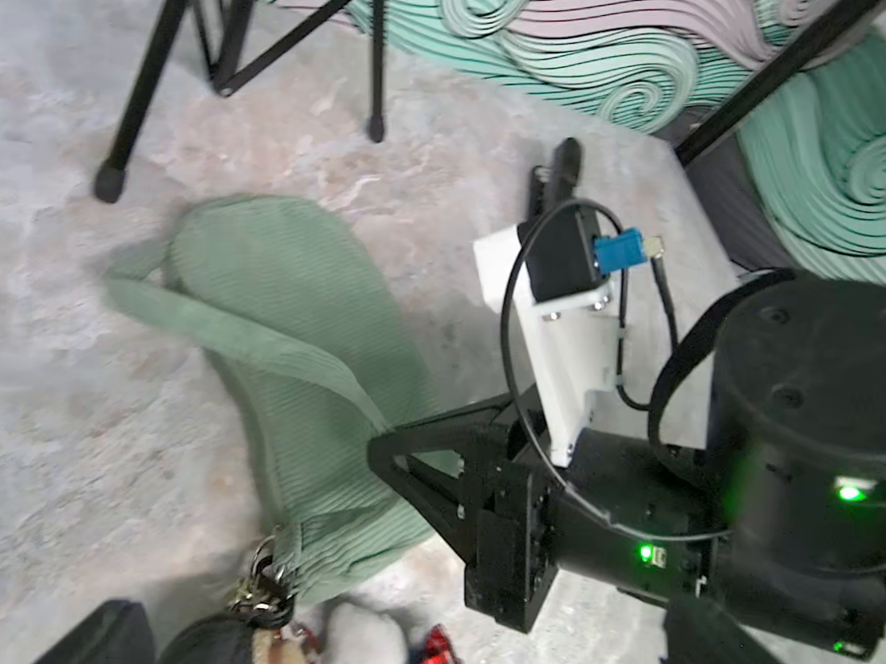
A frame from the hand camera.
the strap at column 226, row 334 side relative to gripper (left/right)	left
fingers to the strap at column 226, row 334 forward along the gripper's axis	25 cm
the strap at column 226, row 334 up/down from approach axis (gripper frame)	8 cm down
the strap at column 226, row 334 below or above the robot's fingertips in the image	above
